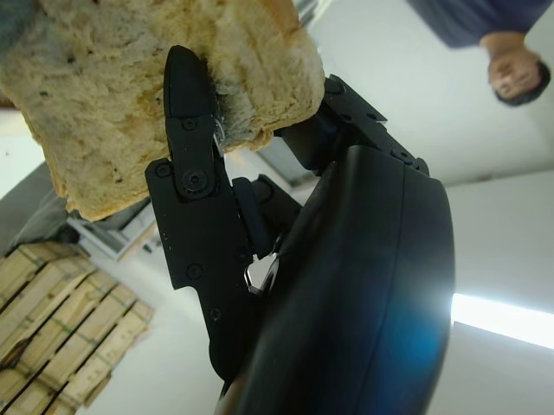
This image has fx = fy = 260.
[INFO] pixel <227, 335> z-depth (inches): 2.8
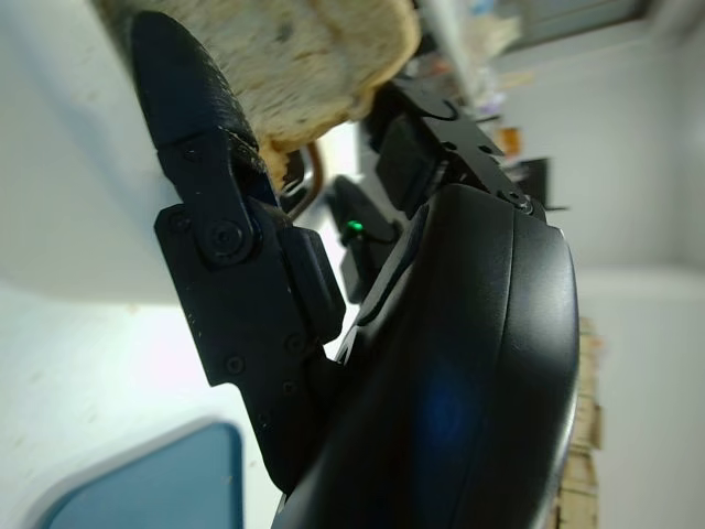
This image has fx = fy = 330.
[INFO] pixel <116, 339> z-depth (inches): 9.8
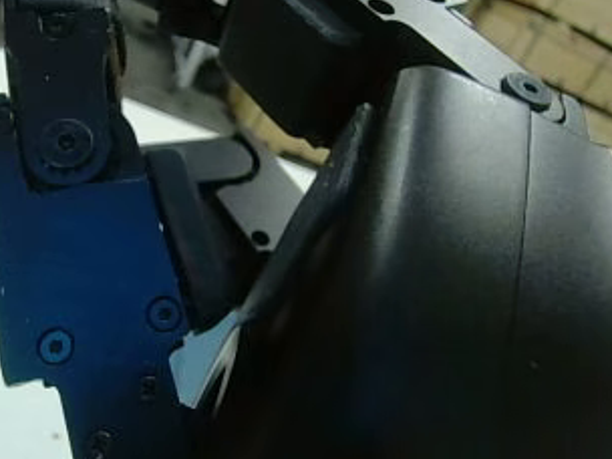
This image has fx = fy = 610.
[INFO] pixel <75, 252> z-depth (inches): 2.8
